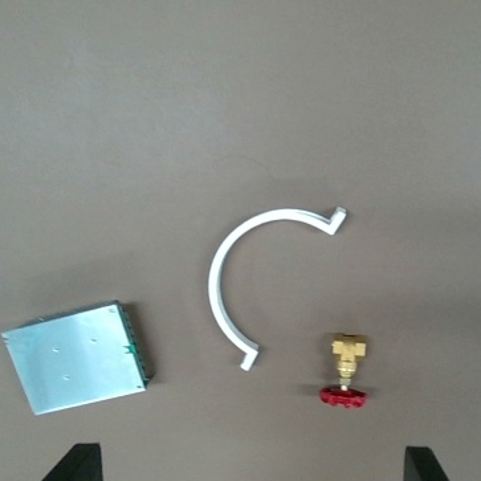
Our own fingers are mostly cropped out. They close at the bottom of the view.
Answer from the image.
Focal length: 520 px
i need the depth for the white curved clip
The white curved clip sits about 51.6 cm away.

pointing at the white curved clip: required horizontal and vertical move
5.4 cm to the right and 8.4 cm up, roughly.

